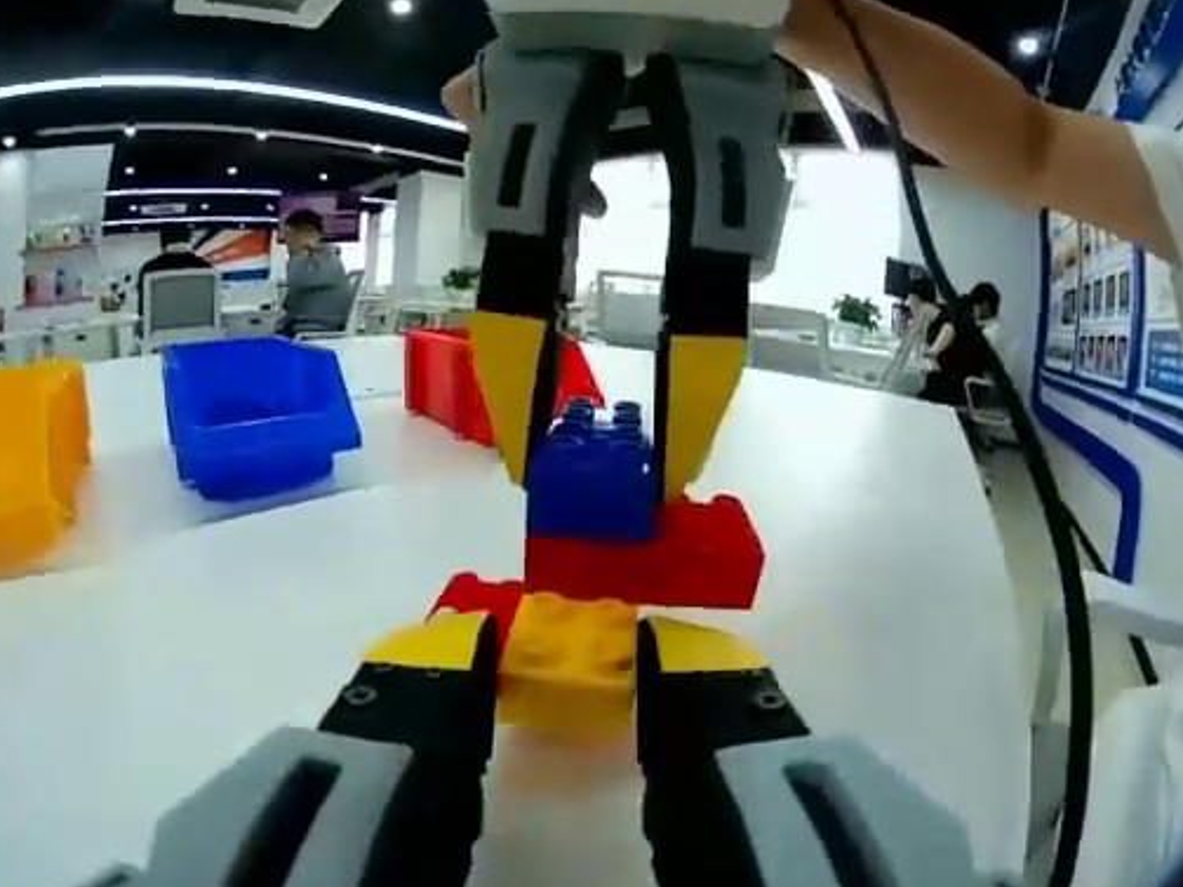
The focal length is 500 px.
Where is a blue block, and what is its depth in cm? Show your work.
Pixel: (591, 476)
Edge pixels: (530, 472), (652, 472)
Size in the image = 652 - 530 = 122 px
Actual size ≈ 3.0 cm
Distance from the camera = focal length × actual size / size in the image = 500 × 3.0 / 122 = 12.3 cm
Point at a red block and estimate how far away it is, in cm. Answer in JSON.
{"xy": [659, 554], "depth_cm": 11.9}
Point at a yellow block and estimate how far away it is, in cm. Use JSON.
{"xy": [572, 662], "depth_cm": 10.1}
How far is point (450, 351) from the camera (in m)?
0.391
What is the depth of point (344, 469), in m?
0.309
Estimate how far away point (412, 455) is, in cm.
34.7
